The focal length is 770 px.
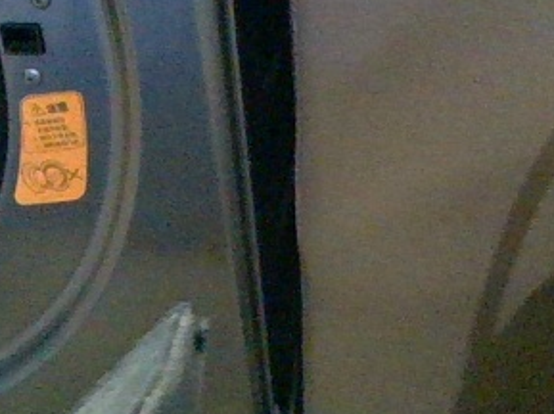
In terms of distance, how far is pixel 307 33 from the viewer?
0.32m

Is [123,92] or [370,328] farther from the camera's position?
[370,328]

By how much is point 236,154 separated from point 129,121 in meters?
0.05

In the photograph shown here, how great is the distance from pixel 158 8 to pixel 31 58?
6.1 centimetres

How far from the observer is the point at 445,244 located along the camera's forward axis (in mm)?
362

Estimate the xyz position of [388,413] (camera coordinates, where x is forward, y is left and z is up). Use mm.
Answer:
(440, -64, -117)

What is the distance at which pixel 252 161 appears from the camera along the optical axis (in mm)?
361

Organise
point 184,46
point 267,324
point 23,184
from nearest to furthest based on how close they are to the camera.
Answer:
point 184,46 < point 23,184 < point 267,324

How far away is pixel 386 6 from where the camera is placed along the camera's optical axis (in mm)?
304

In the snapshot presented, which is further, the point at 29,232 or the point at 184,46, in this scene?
the point at 29,232

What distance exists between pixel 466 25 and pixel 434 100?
36mm

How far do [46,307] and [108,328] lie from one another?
3.3 cm

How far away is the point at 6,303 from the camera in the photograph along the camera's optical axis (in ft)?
1.33

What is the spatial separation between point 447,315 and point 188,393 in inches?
12.28

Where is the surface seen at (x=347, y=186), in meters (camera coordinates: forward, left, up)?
(0.357, -0.033, 0.010)

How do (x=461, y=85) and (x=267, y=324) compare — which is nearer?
(x=461, y=85)

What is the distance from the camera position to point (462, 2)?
0.30 m

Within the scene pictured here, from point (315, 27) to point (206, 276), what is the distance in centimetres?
13.3

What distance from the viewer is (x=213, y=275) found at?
0.38 m

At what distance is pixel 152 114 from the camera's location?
327 millimetres

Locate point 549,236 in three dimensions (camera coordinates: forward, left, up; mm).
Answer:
(347, -126, -14)

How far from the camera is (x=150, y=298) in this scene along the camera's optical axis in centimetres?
38.8

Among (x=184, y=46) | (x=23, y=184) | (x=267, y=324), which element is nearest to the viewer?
(x=184, y=46)
